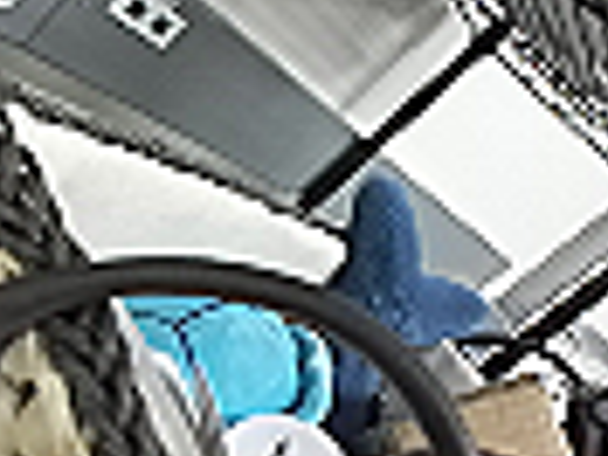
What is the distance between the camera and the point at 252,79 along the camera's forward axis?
664 millimetres

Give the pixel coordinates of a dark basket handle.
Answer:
(120, 279)

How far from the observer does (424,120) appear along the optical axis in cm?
93.1

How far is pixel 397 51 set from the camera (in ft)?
2.664

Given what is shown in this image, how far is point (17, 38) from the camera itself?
1.656ft

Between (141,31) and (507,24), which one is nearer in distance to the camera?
(141,31)

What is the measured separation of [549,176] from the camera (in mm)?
1330

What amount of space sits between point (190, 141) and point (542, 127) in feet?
2.338

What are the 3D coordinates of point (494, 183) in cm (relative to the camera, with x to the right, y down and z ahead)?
(38.0, -9.0, 121.8)

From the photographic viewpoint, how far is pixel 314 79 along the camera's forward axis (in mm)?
776

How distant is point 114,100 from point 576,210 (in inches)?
52.47

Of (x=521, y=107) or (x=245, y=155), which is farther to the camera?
(x=521, y=107)

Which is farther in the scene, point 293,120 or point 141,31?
point 293,120

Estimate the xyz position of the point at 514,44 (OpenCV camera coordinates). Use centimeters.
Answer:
(26.9, -23.3, 77.1)

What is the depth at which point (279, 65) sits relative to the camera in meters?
0.674

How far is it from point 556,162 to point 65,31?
1.065 meters

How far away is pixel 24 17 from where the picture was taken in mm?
493

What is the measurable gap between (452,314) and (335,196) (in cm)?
52.2
